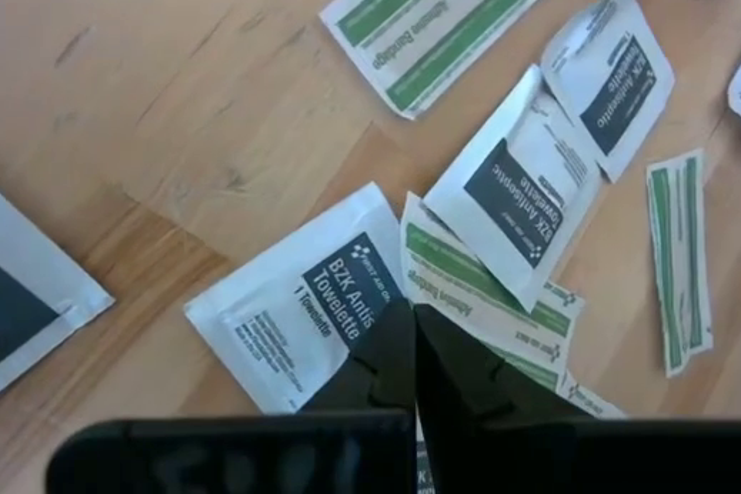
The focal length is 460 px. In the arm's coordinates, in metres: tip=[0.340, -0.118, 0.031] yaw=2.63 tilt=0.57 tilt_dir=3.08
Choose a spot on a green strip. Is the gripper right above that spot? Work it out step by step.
Green strip: pixel (379, 7)
Going straight down, the gripper lands at: (377, 304)
Gap right in the image: about -0.001 m
Gap up in the image: about 0.076 m
Image right, in the arm's axes = (cos(yaw), sin(yaw)) = (cos(2.63), sin(2.63)) = (-0.872, 0.490)
Image up, in the arm's axes = (-sin(yaw), cos(yaw)) = (-0.490, -0.872)
Move = gap right * image right + gap up * image up = -0.001 * (-0.872, 0.490) + 0.076 * (-0.490, -0.872) = (-0.036, -0.067) m
New position = tip + move = (0.340, -0.118) + (-0.036, -0.067) = (0.304, -0.185) m
Length of the move = sqrt((-0.036)^2 + (-0.067)^2) = 0.076 m
Lined up (within 0.02 m)? 0.076 >= 0.02, so no
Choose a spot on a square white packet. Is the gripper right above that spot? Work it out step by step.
Square white packet: pixel (607, 70)
Going straight down, the gripper lands at: (377, 304)
Gap right in the image: about 0.084 m
Gap up in the image: about 0.070 m
Image right, in the arm's axes = (cos(yaw), sin(yaw)) = (cos(2.63), sin(2.63)) = (-0.872, 0.490)
Image up, in the arm's axes = (-sin(yaw), cos(yaw)) = (-0.490, -0.872)
Move = gap right * image right + gap up * image up = 0.084 * (-0.872, 0.490) + 0.070 * (-0.490, -0.872) = (-0.108, -0.020) m
New position = tip + move = (0.340, -0.118) + (-0.108, -0.020) = (0.232, -0.138) m
Length of the move = sqrt((-0.108)^2 + (-0.020)^2) = 0.110 m
Lined up (within 0.02 m)? 0.110 >= 0.02, so no
